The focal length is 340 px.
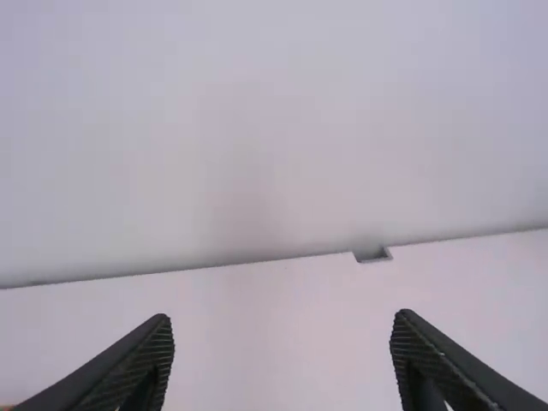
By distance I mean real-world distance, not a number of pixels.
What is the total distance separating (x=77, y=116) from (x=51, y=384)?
1.105 feet

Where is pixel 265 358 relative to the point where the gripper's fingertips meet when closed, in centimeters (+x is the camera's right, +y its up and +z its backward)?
(-2.2, -16.5, -35.0)

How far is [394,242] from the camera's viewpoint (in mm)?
639

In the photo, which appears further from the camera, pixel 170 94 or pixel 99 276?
pixel 99 276

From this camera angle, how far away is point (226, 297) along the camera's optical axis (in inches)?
20.58

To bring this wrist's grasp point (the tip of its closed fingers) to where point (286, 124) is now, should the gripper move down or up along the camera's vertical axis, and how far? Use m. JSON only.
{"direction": "up", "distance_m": 0.151}

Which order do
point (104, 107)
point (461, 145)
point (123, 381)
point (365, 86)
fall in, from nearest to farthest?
point (123, 381)
point (104, 107)
point (365, 86)
point (461, 145)

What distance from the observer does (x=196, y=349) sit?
0.45m

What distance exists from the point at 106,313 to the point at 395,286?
0.45 metres

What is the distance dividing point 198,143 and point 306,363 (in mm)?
330

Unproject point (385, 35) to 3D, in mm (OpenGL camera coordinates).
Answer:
(130, 217, -415)

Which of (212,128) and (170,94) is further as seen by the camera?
(212,128)

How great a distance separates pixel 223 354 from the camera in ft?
1.48

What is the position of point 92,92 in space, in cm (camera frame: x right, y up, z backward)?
(-22.9, 14.0, -40.0)

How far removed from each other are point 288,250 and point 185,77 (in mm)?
336

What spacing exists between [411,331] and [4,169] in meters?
0.54

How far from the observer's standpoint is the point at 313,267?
57.4 centimetres

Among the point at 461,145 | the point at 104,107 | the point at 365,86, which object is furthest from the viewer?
the point at 461,145

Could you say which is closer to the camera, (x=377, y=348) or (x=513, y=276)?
(x=377, y=348)

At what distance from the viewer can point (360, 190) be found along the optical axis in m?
0.55

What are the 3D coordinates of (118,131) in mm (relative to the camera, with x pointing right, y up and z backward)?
(-212, 101, -433)

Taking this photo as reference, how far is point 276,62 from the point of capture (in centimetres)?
41.4

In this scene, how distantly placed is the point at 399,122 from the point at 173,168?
0.33 meters

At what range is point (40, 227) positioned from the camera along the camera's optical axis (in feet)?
1.62

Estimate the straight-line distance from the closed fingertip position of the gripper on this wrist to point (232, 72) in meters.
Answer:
0.38

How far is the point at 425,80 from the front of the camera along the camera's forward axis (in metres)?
0.46

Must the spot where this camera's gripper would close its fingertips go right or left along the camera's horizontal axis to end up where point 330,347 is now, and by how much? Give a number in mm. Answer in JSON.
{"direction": "right", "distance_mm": 67}
